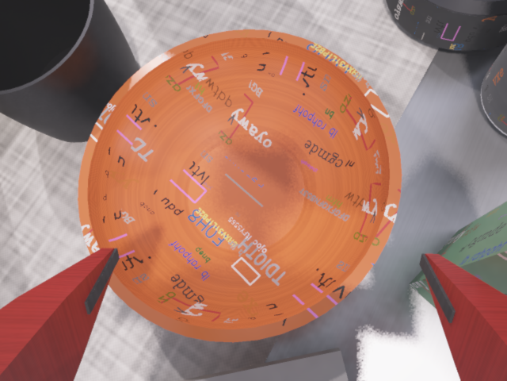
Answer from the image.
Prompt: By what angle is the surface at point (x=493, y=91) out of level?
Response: approximately 90 deg

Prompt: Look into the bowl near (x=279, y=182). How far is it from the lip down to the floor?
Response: approximately 36mm

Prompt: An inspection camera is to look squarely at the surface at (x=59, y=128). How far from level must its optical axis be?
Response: approximately 6 deg

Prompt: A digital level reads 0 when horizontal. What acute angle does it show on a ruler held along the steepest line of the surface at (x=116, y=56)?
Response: approximately 87 deg

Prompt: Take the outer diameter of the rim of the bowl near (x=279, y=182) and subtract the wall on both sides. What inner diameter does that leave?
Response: approximately 130mm

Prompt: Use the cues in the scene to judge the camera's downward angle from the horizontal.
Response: approximately 71 deg

